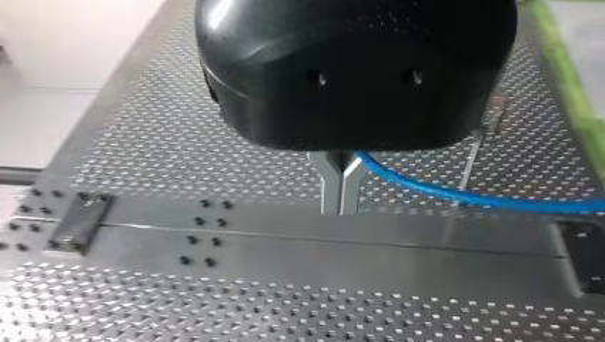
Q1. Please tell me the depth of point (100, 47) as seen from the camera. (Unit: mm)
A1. approximately 1782 millimeters

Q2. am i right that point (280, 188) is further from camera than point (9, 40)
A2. no

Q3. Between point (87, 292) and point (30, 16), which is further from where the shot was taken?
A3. point (30, 16)

